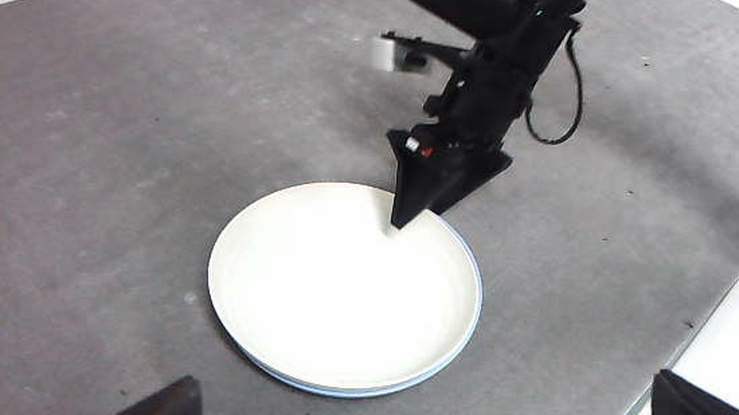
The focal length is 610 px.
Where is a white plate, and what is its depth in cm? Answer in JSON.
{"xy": [345, 304], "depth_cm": 46.9}
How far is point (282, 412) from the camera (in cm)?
41.5
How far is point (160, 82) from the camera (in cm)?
63.6
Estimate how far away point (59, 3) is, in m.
0.71
